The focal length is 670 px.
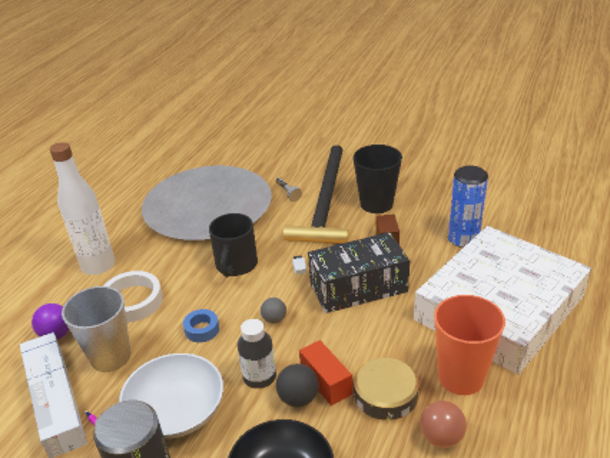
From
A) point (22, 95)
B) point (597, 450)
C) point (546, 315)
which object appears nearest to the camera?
point (597, 450)

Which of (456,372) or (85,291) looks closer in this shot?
(456,372)

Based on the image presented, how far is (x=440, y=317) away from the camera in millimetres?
879

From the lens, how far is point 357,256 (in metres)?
1.03

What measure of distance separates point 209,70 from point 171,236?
2.421 feet

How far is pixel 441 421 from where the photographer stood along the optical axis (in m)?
0.80

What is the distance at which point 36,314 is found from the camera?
99.1 centimetres

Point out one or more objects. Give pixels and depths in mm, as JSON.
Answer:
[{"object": "bottle", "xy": [257, 355], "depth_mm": 882}, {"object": "plate", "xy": [204, 201], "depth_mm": 1292}, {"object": "ball", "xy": [443, 424], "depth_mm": 798}, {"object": "can", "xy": [133, 451], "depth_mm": 727}]

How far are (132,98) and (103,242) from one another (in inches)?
26.30

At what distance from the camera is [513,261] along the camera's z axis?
1019 millimetres

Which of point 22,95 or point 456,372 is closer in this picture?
point 456,372

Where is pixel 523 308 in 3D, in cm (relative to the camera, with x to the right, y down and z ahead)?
(30.3, 11.1, 93.8)

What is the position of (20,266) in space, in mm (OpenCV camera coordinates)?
(-497, 67, 1168)

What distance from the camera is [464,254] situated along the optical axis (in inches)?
40.91

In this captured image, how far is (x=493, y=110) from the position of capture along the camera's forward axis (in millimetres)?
1520

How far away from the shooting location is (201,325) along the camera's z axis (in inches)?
40.43

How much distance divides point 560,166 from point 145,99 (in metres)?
0.97

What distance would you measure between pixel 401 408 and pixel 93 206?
579 millimetres
